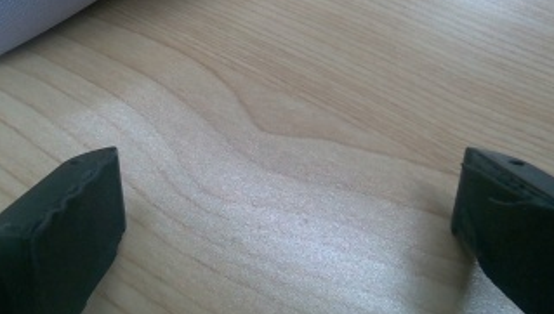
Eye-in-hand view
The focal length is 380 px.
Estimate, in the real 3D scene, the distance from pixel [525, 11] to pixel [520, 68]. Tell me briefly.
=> About 0.028m apart.
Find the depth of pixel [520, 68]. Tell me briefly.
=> The depth is 0.127m.
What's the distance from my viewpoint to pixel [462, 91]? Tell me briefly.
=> Close to 0.122m.
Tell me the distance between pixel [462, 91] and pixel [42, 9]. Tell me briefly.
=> The distance is about 0.130m.
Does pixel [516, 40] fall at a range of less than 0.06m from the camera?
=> no
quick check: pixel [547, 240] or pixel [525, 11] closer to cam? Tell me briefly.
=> Pixel [547, 240].
